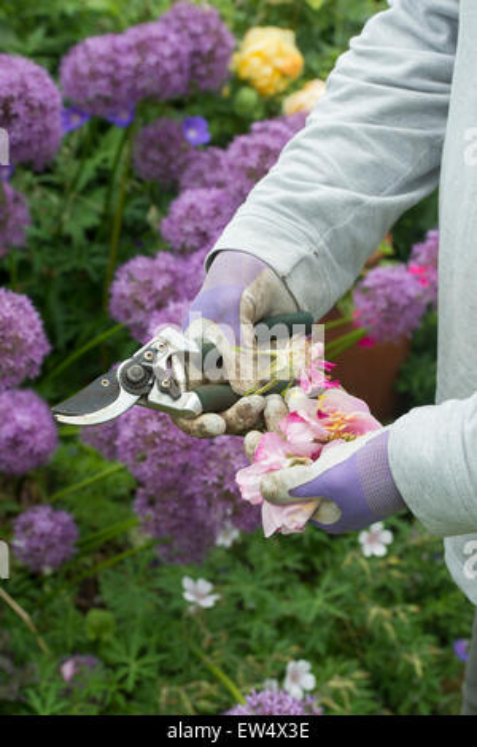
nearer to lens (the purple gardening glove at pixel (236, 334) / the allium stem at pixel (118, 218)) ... the purple gardening glove
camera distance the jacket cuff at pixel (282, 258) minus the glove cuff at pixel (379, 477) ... 15.5 cm
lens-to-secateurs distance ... 109.8 cm
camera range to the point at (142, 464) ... 131.8 cm
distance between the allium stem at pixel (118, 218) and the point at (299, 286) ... 61.5 cm
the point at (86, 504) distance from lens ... 163.3 cm
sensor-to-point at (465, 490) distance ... 94.8 cm
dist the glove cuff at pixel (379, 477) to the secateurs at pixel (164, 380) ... 20.5 cm
